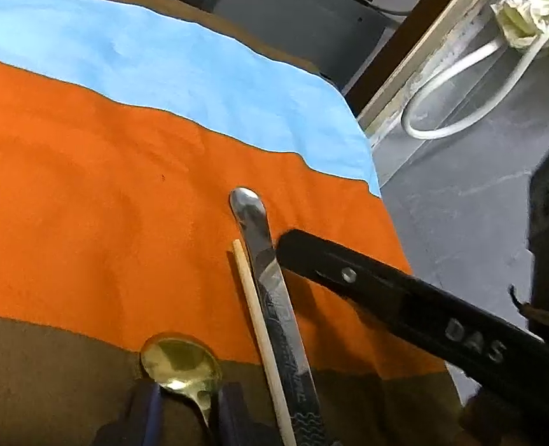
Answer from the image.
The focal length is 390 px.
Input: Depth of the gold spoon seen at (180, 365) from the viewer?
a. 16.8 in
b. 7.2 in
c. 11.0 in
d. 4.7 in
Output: d
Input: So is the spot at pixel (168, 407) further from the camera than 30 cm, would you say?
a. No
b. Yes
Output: a
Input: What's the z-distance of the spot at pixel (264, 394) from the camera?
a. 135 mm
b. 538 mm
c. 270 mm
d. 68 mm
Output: a
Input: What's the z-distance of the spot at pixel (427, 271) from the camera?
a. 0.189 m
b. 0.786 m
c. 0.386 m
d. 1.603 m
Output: b
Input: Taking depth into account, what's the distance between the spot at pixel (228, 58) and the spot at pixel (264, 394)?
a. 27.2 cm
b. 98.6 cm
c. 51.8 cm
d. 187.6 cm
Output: a
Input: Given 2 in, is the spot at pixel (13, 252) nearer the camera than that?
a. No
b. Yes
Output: a
